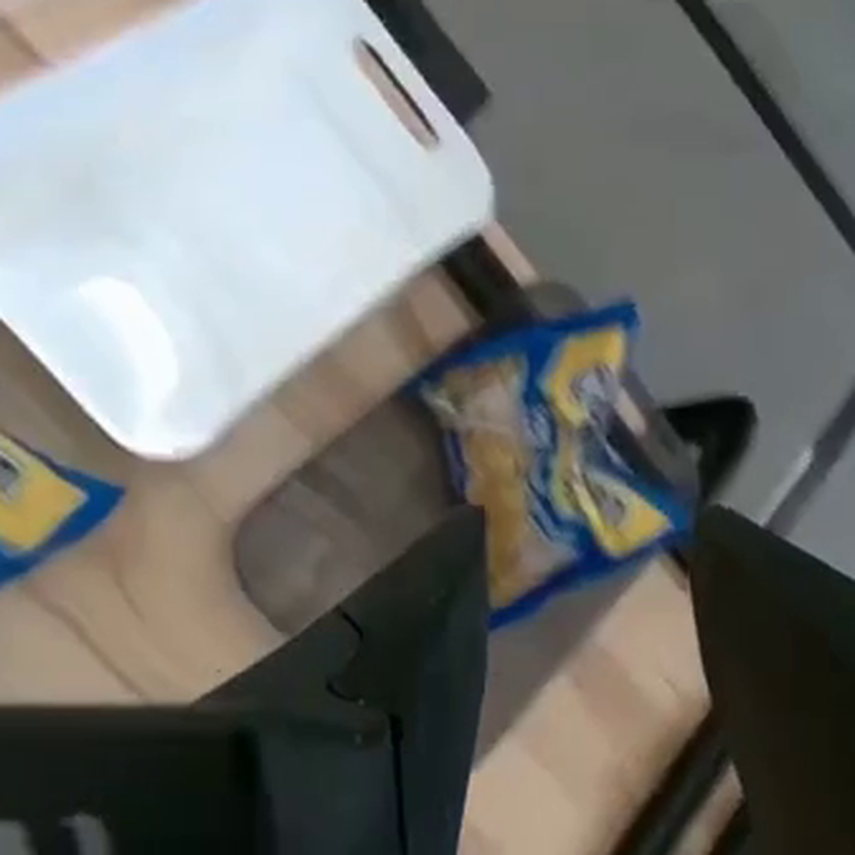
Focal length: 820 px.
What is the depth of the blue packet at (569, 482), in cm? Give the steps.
Actual span ≈ 12.6 cm
Edge pixels: (507, 330), (607, 574)
Span in the image = √((607 − 507)² + (574 − 330)²) = 264 px
Distance from the camera = focal length × actual span ÷ span in the image = 820 × 12.6 ÷ 264 = 39.1 cm
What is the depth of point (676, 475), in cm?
40.9
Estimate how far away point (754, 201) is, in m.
1.666
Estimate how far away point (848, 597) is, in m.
0.076
